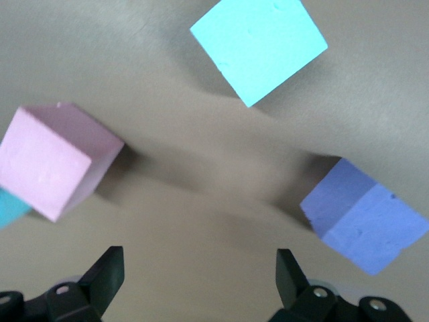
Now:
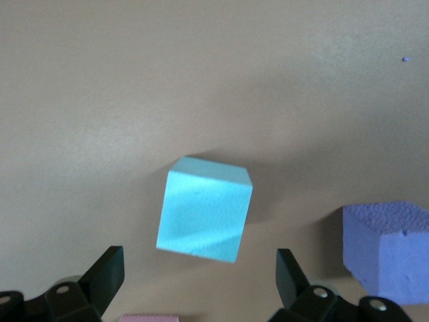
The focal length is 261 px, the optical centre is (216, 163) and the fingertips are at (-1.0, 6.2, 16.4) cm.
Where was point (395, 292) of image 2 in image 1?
[341, 237]
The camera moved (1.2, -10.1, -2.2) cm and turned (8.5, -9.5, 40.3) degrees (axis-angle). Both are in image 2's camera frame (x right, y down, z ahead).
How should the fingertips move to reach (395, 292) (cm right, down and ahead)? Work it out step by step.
Match in image 1: (341, 237)
Lens distortion: small
Corrected for the turn = (341, 237) rotated by (-8.5, 9.5, -40.3) degrees = (437, 157)
Parallax in y = 157 - 292 = -135 px
Pixels from centre = 157 - 163 = -6 px
Depth = (focal length · move down - pixels from centre · move ahead) / parallax = (261 · (-10.1) - (-6) · (-2.2)) / (-135) = (-2636.1 - 13.2) / (-135) = -2649.3 / (-135) = 19.6 cm
Right of the camera ≈ 13.6 cm
Down from the camera ≈ 9.8 cm
Offset = (right, down, depth) - fingertips = (13.6, 9.8, 19.6) - (-1.0, 6.2, 16.4) = (14.6, 3.6, 3.2) cm
If I closed now, would that point be between the fingertips? no
